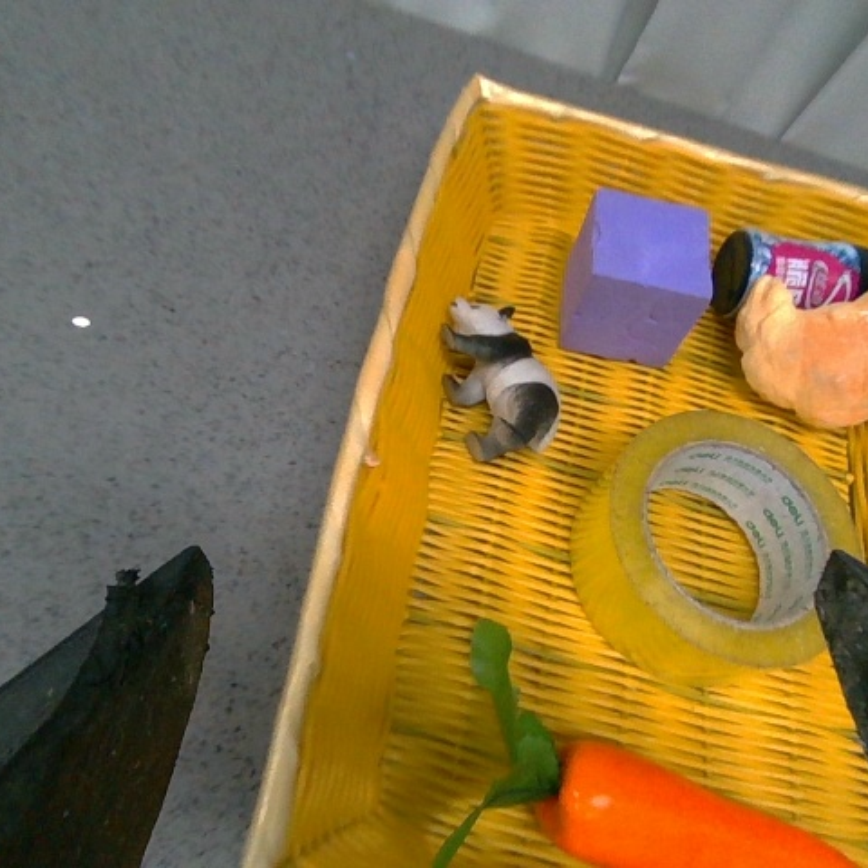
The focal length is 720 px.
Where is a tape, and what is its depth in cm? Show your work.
Position in the image: (733, 462)
Endpoints: (631, 659), (803, 455)
Size in the image = √((803 − 631)² + (659 − 455)²) = 267 px
Actual size ≈ 11.7 cm
Depth = focal length × actual size / size in the image = 720 × 11.7 / 267 = 31.6 cm
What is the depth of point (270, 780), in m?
0.20
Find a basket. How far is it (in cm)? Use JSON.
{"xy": [438, 541], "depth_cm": 31.6}
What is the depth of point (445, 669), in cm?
29.1
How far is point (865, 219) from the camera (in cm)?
40.0
